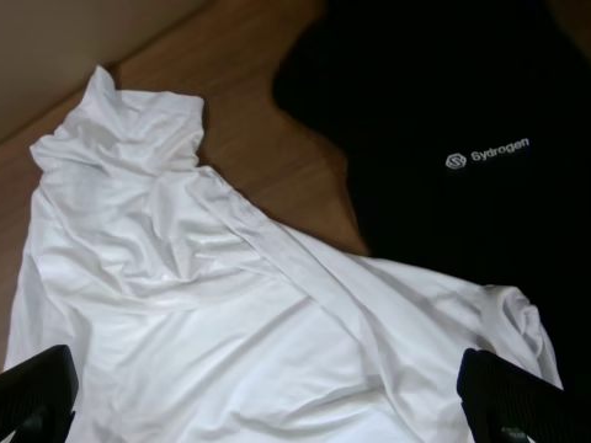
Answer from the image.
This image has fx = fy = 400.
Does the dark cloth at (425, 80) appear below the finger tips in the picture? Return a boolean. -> False
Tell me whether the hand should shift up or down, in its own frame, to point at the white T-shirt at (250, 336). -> down
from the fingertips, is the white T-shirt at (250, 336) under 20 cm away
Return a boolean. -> False
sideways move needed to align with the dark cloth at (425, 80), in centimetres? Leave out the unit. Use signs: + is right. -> 15.5
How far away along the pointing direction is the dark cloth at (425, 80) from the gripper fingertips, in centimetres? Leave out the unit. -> 37.3
